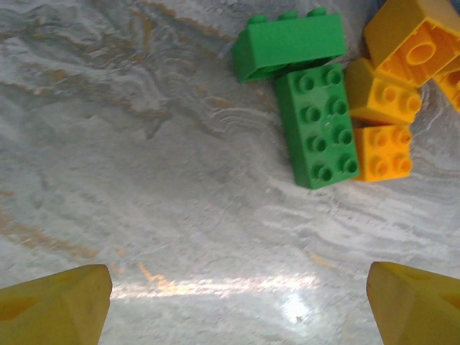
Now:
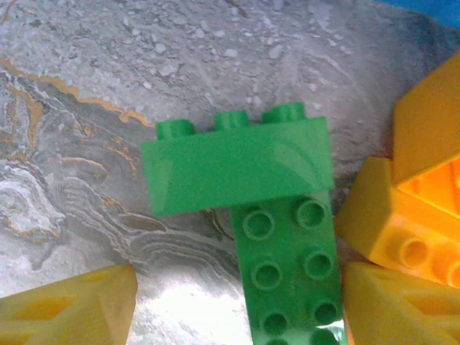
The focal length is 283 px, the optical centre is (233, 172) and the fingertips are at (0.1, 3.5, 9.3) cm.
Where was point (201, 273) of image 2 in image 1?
[258, 137]
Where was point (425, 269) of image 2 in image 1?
[395, 102]
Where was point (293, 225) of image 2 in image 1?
[325, 85]
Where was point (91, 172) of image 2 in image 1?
[186, 68]
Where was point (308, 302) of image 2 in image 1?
[336, 132]
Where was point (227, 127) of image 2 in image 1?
[288, 20]
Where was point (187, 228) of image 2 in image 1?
[249, 106]
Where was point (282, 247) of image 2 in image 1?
[320, 98]
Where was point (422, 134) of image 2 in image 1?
[385, 35]
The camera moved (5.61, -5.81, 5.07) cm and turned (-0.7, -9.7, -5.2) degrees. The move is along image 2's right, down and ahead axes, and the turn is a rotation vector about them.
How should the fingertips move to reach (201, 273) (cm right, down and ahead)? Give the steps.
In image 1: (258, 137)
Lens distortion: small
Without the rotation = (258, 137) rotated by (0.7, 9.7, 5.2) degrees = (311, 137)
Shift in y = 137 − 273 = -136 px
Pixels from centre = 137 − 172 = -35 px
Depth = (focal length × move down − pixels from centre × move ahead) / shift = (283 × (-5.81) − (-35) × 5.07) / (-136) = (-1644.23 − (-177.45)) / (-136) = -1466.78 / (-136) = 10.8 cm
Right of the camera = (x − centre x) × depth / focal length = (201 − 233) × 10.8 / 283 = -1.2 cm
Down from the camera = (y − centre y) × depth / focal length = (273 − 172) × 10.8 / 283 = 3.9 cm
Offset = (right, down, depth) − fingertips = (-1.2, 3.9, 10.8) − (0.1, 3.5, 9.3) = (-1.3, 0.4, 1.5) cm
Is that point where the fingertips would close? maybe
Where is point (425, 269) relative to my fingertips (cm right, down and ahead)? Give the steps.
In image 1: (395, 102)
Lens distortion: small
Without the rotation = (395, 102) rotated by (0.7, 9.7, 5.2) degrees = (474, 108)
Shift in y = 108 − 269 = -161 px
Pixels from centre = 108 − 172 = -64 px
Depth = (focal length × move down − pixels from centre × move ahead) / shift = (283 × (-5.81) − (-64) × 5.07) / (-161) = (-1644.23 − (-324.48)) / (-161) = -1319.75 / (-161) = 8.2 cm
Right of the camera = (x − centre x) × depth / focal length = (425 − 233) × 8.2 / 283 = 5.6 cm
Down from the camera = (y − centre y) × depth / focal length = (269 − 172) × 8.2 / 283 = 2.8 cm
Offset = (right, down, depth) − fingertips = (5.6, 2.8, 8.2) − (0.1, 3.5, 9.3) = (5.5, -0.7, -1.1) cm
Is that point where the fingertips would close? no
